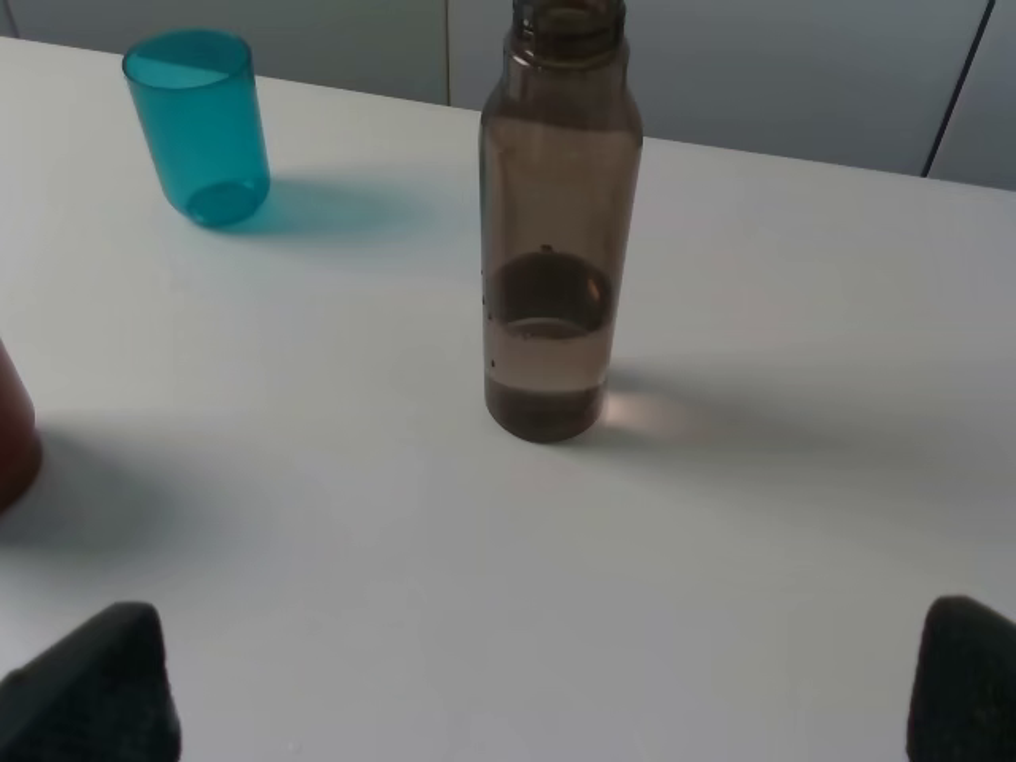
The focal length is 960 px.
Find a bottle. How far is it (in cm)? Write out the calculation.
Location: (556, 224)
Opposite edges: (481, 221), (629, 221)
Size in the image = 629 - 481 = 148 px
True size ≈ 5.9 cm
Depth = focal length · true size / size in the image = 960 · 5.9 / 148 = 38.3 cm
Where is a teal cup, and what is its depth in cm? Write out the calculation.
Location: (197, 129)
Opposite edges: (147, 145), (257, 109)
Size in the image = √((257 - 147)² + (145 - 109)²) = 116 px
True size ≈ 6.4 cm
Depth = focal length · true size / size in the image = 960 · 6.4 / 116 = 53.0 cm
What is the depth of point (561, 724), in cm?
37.9
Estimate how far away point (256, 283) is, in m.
0.55
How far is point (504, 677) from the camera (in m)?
0.39
